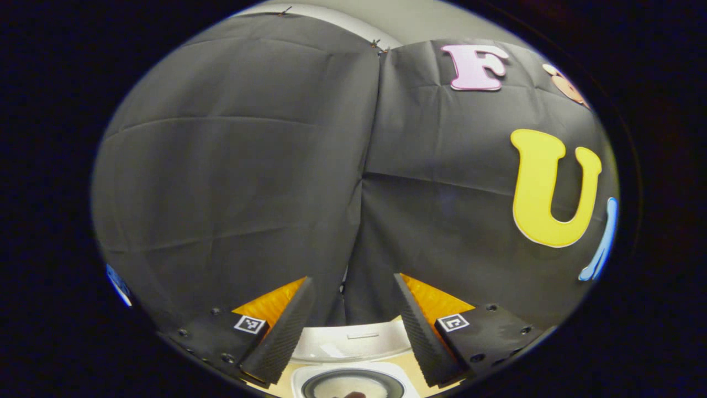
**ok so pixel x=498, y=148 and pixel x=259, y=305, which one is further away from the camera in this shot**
pixel x=498, y=148

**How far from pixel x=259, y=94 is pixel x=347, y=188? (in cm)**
49.6 centimetres

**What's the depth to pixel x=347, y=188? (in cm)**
65.9 centimetres

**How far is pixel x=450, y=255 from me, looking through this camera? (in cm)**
46.8 centimetres

